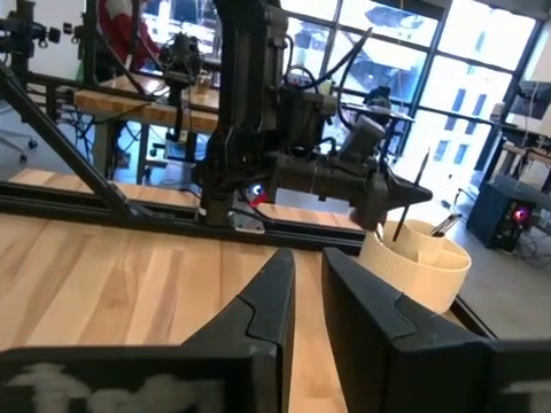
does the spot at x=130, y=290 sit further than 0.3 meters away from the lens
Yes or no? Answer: Yes.
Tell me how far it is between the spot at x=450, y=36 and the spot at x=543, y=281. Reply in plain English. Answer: I'd say 3.16 meters.
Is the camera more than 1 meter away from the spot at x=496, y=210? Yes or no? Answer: Yes.
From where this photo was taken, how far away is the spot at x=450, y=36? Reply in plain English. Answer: 4.49 meters or so.
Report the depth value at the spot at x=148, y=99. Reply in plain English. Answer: It's 1.55 meters away.
